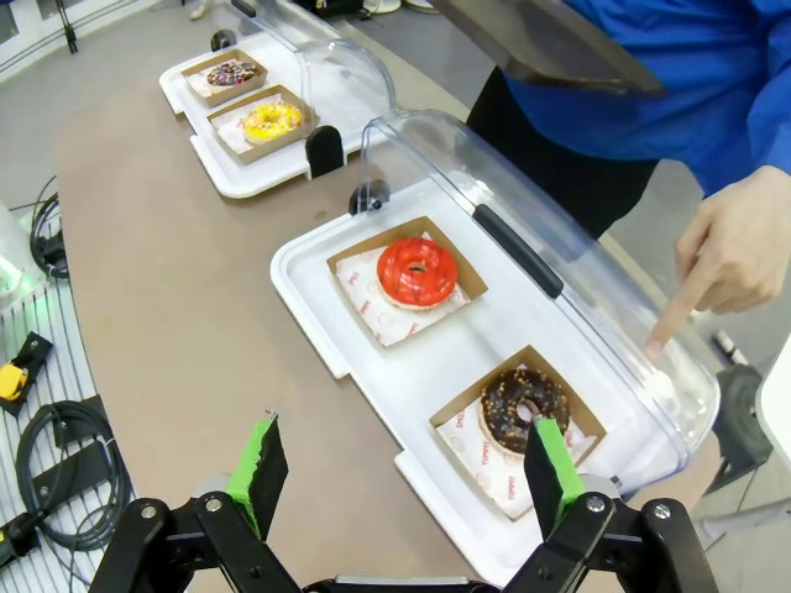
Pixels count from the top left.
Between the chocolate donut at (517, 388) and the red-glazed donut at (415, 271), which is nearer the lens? the chocolate donut
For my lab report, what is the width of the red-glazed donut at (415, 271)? 3.5 inches
